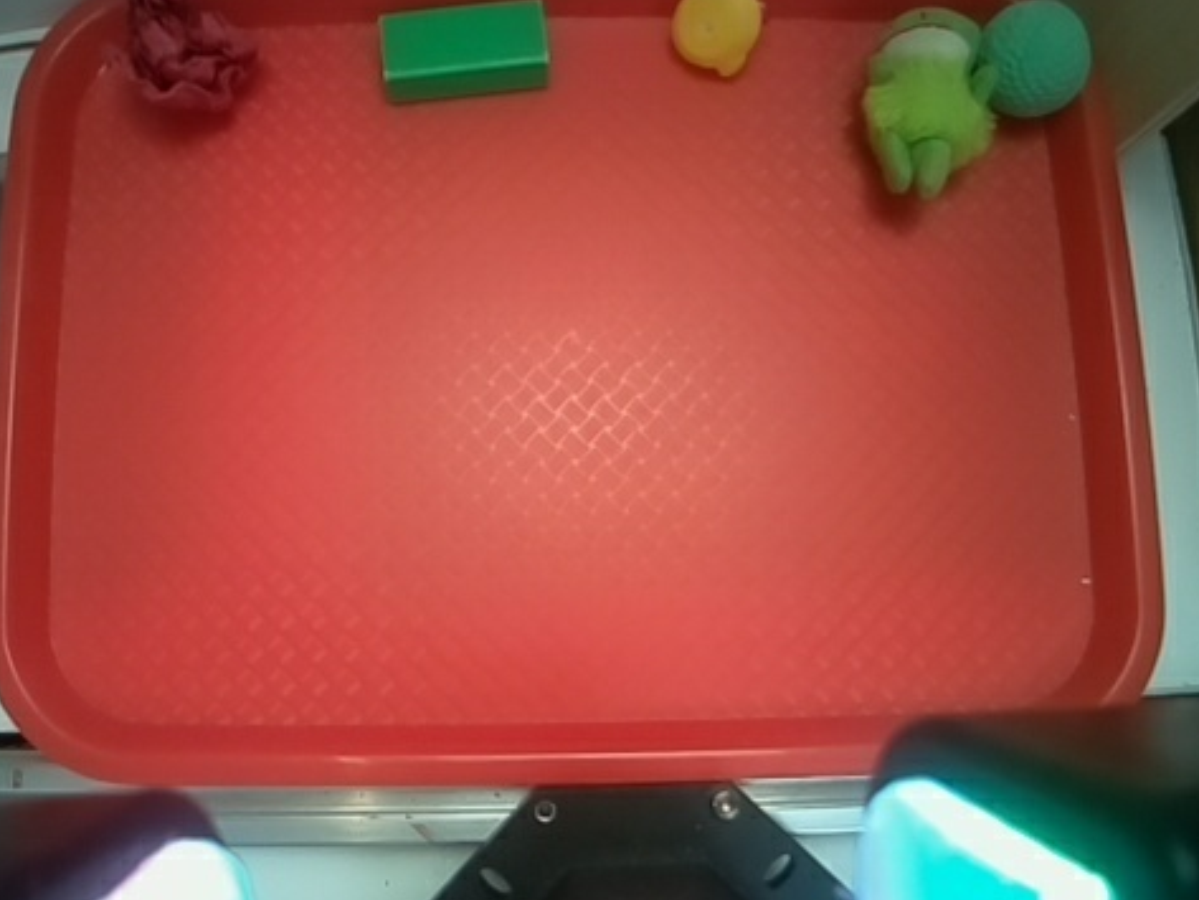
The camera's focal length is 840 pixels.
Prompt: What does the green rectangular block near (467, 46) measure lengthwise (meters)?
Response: About 0.061 meters.

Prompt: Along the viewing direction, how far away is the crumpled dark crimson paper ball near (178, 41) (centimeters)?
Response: About 28.6 centimeters.

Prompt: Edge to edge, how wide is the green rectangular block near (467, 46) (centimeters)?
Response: About 3.4 centimeters.

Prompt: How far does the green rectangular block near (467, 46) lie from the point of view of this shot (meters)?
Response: About 0.299 meters.

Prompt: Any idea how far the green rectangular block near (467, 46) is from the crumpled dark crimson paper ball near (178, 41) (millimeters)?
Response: About 104 millimeters.

